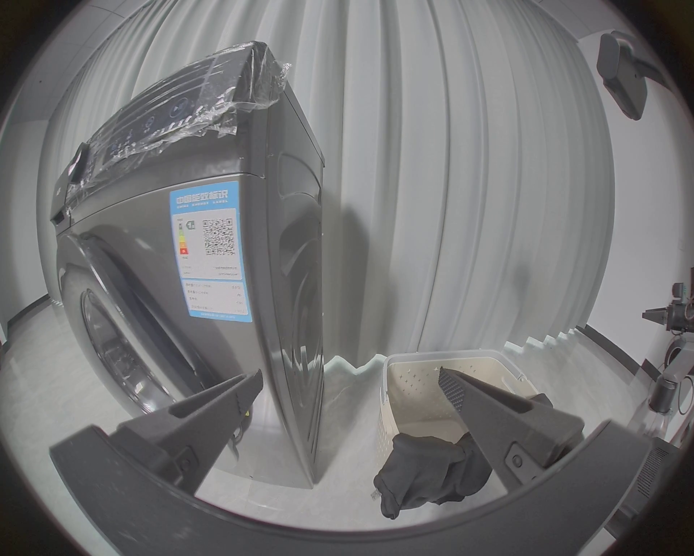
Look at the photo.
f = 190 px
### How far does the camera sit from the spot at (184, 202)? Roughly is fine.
It's 11 centimetres away.

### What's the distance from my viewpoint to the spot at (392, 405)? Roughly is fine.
I'd say 51 centimetres.

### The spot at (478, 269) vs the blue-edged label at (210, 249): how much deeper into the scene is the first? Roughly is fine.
62 centimetres behind.

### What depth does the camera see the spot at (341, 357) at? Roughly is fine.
87 centimetres, roughly.

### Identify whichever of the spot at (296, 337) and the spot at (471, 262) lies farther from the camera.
The spot at (471, 262) sits farther back.

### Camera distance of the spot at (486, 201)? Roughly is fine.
66 centimetres.

